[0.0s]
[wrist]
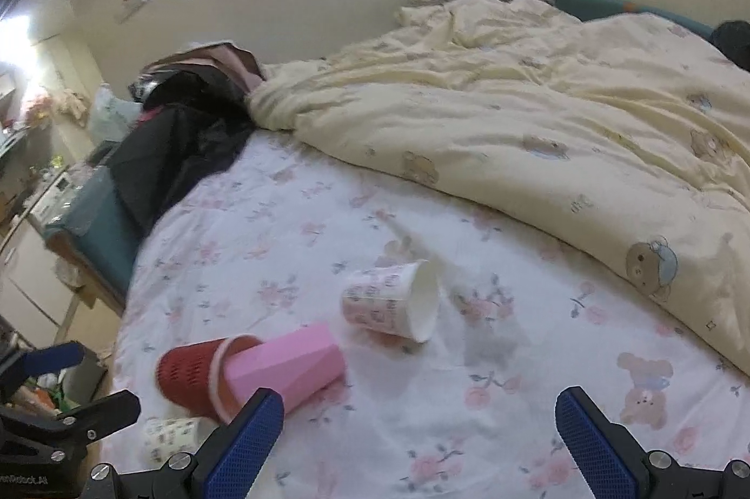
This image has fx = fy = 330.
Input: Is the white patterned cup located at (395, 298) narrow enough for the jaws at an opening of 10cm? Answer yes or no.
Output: Yes
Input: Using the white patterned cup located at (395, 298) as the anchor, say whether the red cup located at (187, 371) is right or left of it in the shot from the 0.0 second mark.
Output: Left
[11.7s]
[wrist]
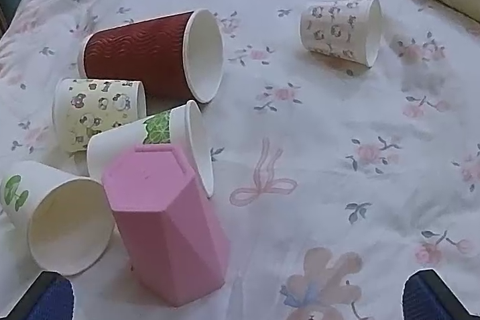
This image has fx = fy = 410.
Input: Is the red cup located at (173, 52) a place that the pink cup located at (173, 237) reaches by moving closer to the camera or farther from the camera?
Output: Farther
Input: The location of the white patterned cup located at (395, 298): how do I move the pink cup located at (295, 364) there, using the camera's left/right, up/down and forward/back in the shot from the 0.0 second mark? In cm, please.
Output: Right by 8.0cm / up by 5.3cm / forward by 1.3cm
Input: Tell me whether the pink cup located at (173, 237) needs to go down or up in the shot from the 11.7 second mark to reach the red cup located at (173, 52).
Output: Up
